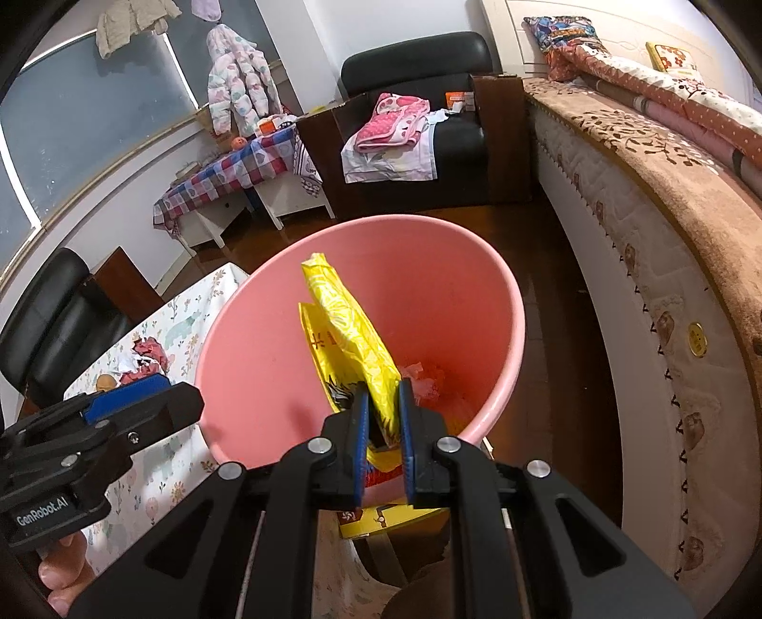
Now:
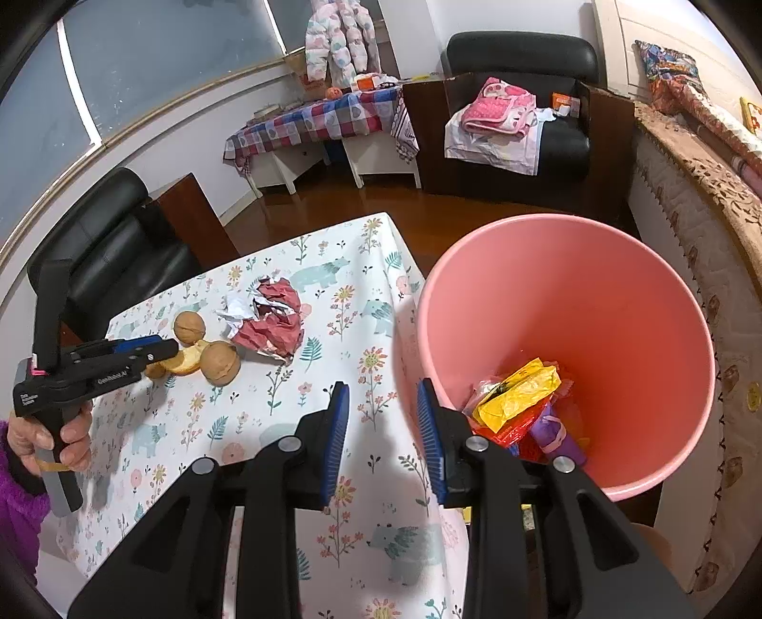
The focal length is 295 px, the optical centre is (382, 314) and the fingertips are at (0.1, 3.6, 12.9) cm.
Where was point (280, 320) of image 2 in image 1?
[147, 370]
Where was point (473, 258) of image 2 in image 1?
[270, 285]
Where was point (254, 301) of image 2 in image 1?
[134, 358]
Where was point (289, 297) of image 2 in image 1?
[154, 351]
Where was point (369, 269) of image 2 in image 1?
[207, 317]
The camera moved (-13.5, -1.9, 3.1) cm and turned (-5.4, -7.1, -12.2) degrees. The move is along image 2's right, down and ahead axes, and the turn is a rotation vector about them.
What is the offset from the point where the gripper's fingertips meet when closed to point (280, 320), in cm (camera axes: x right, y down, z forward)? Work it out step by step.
Match in image 1: (147, 370)
Lens distortion: too large to triangulate
Depth ≈ 23.0 cm
Right of the camera ≈ -8.3 cm
Down from the camera ≈ 0.5 cm
From the fingertips = (right, down, depth) - fingertips = (-8.3, 0.5, 23.0) - (0.1, 3.6, 12.9) = (-8.4, -3.1, 10.1) cm
If I closed now, would that point be between the fingertips? no
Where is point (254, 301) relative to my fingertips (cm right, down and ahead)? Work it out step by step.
Match in image 1: (134, 358)
Lens distortion: too large to triangulate
Depth ≈ 25.0 cm
Right of the camera ≈ -11.7 cm
Down from the camera ≈ -1.2 cm
From the fingertips = (right, down, depth) - fingertips = (-11.7, -1.2, 25.0) - (0.1, 3.6, 12.9) = (-11.8, -4.8, 12.1) cm
If I closed now, would that point be between the fingertips? no
